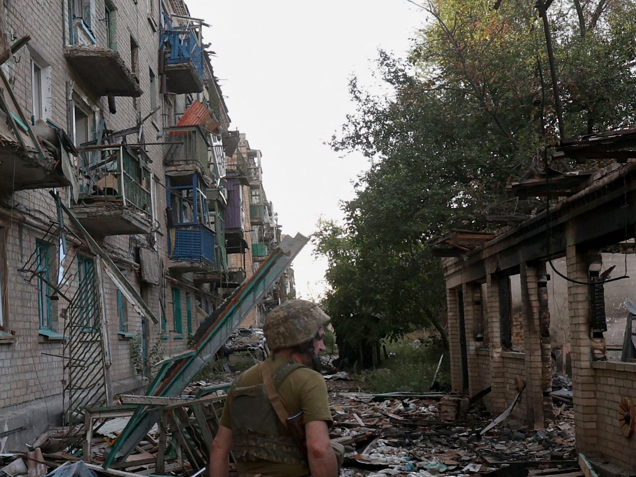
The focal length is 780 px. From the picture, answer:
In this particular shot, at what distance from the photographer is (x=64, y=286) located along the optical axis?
12670mm

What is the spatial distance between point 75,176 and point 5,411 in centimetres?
441

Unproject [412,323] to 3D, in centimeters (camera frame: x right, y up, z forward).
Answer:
(303, -282, 2575)

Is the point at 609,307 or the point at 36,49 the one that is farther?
the point at 609,307

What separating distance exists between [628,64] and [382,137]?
621 cm

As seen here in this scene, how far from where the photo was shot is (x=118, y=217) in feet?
45.3

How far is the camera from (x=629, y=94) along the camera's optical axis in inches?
702

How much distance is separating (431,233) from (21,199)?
38.3ft

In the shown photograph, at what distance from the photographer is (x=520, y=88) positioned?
18.0m

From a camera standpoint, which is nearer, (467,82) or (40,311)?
(40,311)

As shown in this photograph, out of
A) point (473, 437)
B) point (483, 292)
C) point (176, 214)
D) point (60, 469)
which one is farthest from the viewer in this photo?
point (176, 214)

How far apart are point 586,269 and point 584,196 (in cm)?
112

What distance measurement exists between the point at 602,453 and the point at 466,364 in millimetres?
8582

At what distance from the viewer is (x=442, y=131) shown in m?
19.5

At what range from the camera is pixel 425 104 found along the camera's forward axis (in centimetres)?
1995

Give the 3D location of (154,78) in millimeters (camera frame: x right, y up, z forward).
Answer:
(-4979, 4756, 24083)

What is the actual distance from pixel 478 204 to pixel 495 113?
253 cm

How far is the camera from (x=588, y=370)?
382 inches

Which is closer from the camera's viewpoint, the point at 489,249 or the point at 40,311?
the point at 40,311

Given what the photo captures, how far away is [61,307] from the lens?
12.6 meters

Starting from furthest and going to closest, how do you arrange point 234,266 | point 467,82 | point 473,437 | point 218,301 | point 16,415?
1. point 234,266
2. point 218,301
3. point 467,82
4. point 473,437
5. point 16,415

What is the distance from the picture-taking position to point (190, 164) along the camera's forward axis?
24.0m

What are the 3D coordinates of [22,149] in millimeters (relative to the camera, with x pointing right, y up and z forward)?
(-3423, 1017, 8990)
